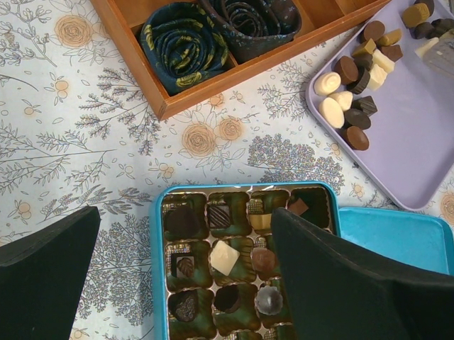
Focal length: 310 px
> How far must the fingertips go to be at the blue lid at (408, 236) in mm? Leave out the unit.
369
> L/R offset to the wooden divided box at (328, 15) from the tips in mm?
177 right
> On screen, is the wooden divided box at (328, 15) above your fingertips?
yes
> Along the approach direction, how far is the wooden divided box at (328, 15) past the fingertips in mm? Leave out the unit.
314
